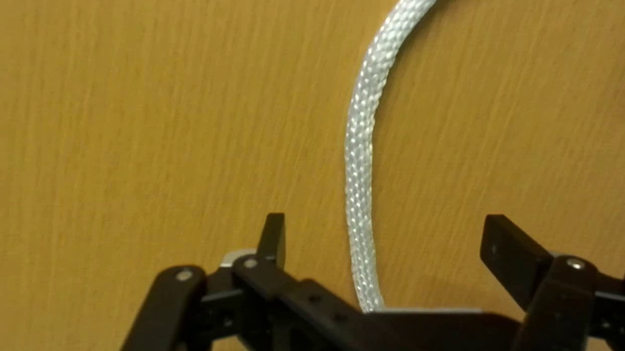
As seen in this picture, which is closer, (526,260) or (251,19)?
(526,260)

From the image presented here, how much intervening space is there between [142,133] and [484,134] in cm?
17.1

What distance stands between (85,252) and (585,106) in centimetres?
26.8

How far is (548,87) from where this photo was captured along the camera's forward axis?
18.5 cm

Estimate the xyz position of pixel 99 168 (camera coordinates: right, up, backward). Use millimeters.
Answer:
(-104, 3, -182)

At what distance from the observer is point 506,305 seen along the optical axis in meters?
0.216

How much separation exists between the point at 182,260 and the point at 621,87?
0.244 m

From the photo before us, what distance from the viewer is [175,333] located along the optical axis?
8.5 centimetres

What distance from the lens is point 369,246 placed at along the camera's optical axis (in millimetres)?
194

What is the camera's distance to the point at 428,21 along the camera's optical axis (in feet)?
0.570

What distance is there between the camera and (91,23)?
16.4 centimetres

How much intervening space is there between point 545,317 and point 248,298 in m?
0.077

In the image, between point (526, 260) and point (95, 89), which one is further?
point (95, 89)

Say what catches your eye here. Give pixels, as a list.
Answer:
- rope (359, 168)

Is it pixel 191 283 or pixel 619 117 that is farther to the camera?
pixel 619 117

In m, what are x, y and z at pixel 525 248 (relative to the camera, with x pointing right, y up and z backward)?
(0.074, -0.025, -0.127)

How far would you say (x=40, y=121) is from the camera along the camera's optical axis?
17.4 cm

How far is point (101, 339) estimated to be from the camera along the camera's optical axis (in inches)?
8.10
